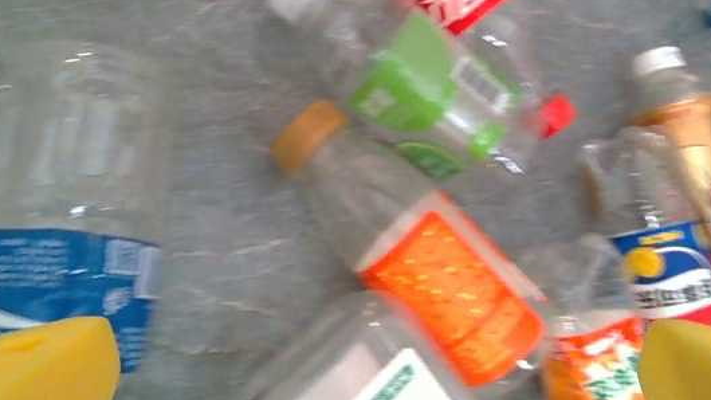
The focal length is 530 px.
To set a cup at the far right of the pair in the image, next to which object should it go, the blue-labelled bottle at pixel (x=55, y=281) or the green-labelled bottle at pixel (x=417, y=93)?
The green-labelled bottle.
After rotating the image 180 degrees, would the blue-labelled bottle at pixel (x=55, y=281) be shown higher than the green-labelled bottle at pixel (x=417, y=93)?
Yes.
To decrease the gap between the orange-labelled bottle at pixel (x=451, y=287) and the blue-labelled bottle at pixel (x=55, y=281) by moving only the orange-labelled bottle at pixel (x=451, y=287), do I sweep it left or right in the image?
Left.
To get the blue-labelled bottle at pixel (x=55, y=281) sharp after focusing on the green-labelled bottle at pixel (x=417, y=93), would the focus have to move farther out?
No.
